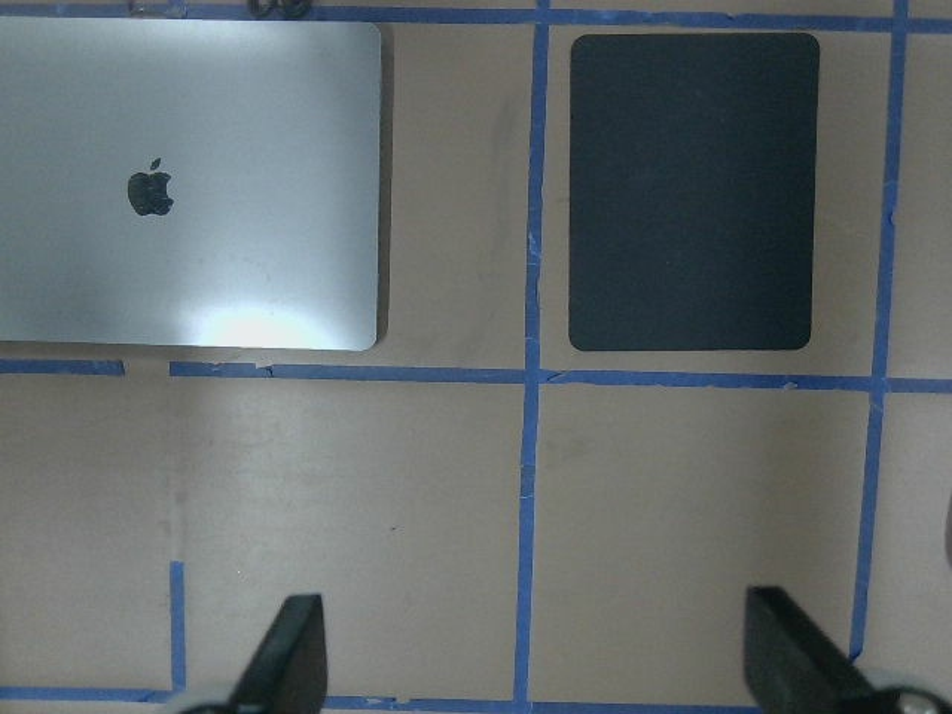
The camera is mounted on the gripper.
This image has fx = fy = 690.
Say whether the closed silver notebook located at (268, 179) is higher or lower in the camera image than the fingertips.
Higher.
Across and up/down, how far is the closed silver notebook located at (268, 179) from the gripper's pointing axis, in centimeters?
15.3 centimeters to the left, then 14.2 centimeters up.
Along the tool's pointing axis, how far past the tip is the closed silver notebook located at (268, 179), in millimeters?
Approximately 317 millimeters.
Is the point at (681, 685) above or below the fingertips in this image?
Below.
